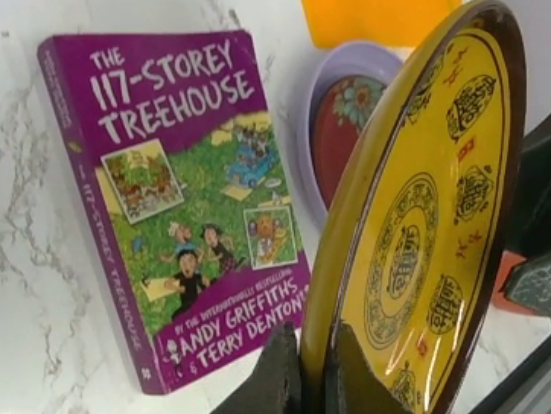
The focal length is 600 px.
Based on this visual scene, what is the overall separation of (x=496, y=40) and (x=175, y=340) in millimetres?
232

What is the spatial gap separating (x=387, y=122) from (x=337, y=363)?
0.161 feet

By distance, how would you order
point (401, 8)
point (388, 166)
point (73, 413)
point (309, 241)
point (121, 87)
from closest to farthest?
1. point (388, 166)
2. point (73, 413)
3. point (121, 87)
4. point (309, 241)
5. point (401, 8)

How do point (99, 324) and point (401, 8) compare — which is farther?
point (401, 8)

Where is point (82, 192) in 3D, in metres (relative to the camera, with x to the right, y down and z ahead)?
(-0.103, -0.007, 0.331)

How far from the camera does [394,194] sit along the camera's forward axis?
0.169 metres

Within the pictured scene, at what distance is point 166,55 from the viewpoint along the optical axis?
36.1 cm

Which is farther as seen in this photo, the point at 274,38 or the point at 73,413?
the point at 274,38

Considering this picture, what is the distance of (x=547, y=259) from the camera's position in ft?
0.663

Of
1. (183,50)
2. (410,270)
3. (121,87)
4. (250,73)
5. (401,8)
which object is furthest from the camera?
(401,8)

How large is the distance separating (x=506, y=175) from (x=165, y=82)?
0.213 m

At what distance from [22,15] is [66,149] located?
0.073 m

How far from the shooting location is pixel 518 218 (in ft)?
0.947

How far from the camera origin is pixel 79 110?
0.320 meters

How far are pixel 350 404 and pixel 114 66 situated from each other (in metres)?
0.288

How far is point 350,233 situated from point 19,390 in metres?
0.244

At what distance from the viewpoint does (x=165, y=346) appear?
32.6 centimetres

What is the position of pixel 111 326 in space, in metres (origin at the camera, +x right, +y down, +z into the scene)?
(-0.090, 0.067, 0.333)

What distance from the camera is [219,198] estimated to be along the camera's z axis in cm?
36.8

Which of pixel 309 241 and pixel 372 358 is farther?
pixel 309 241

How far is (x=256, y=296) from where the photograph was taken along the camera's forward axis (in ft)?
1.224

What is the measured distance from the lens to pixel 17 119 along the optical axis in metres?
0.322

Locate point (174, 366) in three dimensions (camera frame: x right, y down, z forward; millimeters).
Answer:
(-56, 88, 327)
